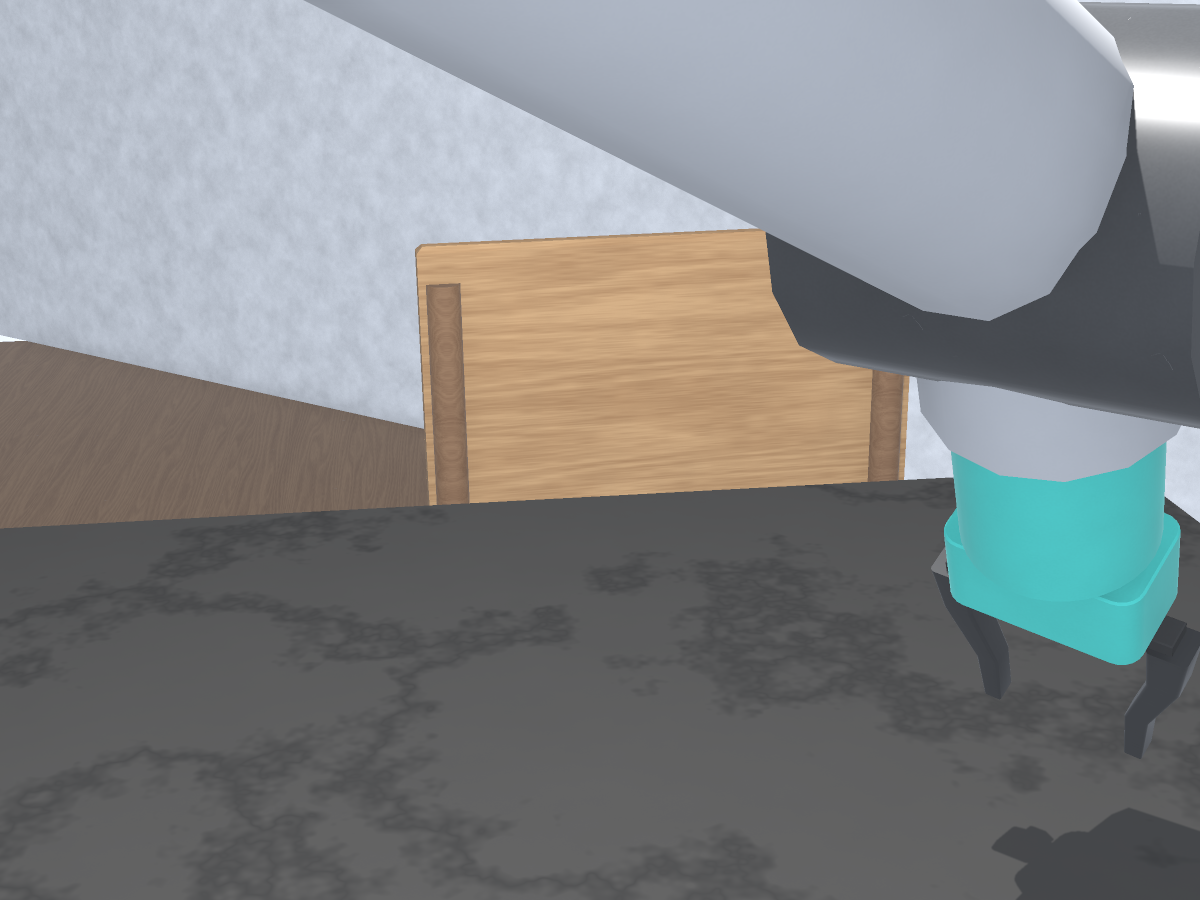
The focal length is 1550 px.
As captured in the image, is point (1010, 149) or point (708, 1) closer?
point (708, 1)

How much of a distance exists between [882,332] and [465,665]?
0.465 m

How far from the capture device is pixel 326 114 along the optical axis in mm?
3464

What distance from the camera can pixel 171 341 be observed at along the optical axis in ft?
13.100

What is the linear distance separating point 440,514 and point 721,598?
23.0 cm

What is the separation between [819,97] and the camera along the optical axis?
0.283 meters

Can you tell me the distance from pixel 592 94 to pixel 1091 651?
0.340 metres

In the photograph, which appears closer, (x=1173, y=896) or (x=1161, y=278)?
(x=1161, y=278)

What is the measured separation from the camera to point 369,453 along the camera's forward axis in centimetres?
339.5

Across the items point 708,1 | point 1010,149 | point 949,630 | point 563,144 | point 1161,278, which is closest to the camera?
point 708,1

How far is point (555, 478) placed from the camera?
1.321 m

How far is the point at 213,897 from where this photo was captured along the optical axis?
64.1 cm

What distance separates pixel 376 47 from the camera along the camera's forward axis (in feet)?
10.913

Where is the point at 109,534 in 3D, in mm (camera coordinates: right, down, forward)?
(-324, 56, 1026)

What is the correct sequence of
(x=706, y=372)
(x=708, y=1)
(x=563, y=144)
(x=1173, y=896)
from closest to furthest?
(x=708, y=1), (x=1173, y=896), (x=706, y=372), (x=563, y=144)

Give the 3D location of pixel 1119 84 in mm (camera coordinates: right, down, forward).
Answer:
(121, -85, 361)

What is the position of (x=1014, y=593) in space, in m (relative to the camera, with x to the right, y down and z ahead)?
(0.142, 0.049, 0.534)

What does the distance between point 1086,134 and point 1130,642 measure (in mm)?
229

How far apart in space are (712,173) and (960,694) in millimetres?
557

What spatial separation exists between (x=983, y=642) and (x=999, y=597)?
0.204ft

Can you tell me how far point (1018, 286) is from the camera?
375 mm

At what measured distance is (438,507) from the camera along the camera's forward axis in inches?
41.97
